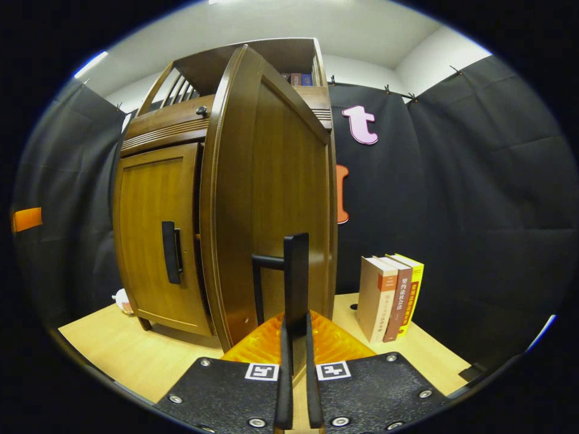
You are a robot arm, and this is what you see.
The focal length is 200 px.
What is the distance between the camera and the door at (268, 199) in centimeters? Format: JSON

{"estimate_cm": 18.3}

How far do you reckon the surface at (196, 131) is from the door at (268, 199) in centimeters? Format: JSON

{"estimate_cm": 30.9}

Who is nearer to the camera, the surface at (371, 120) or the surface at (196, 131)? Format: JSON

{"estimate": "surface at (196, 131)"}

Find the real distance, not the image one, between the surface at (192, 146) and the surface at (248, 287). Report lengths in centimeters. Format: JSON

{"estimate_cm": 35.4}

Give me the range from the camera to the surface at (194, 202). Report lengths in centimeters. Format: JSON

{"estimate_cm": 35.6}

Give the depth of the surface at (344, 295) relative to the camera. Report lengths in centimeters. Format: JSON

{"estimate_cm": 87.6}

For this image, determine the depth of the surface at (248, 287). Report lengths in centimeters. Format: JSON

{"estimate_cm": 14.7}

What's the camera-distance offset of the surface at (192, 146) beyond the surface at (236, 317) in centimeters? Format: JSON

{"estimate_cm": 21.1}

